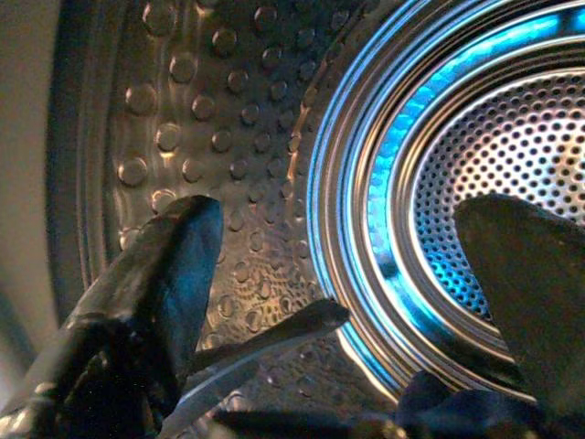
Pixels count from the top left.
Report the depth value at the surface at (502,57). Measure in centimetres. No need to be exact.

44

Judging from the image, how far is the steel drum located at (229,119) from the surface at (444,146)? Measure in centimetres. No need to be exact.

31

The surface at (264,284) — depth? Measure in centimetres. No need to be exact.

46

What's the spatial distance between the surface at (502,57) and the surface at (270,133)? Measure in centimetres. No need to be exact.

29

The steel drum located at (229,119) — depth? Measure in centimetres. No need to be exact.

36

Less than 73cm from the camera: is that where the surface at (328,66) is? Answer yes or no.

Yes.

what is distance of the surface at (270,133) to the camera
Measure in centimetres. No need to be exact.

43

